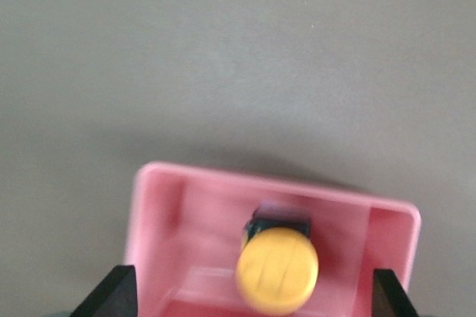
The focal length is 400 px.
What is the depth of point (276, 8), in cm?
26.7
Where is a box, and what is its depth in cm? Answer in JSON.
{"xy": [163, 225], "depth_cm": 23.7}
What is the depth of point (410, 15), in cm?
26.6
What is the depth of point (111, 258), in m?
0.273
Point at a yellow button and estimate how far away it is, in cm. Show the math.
Location: (277, 270)
Edge pixels: (263, 312), (291, 229)
Size in the image = √((291 - 263)² + (312 - 229)²) = 88 px
Physical size ≈ 4.1 cm
Distance from the camera = focal length · physical size / size in the image = 400 · 4.1 / 88 = 18.6 cm
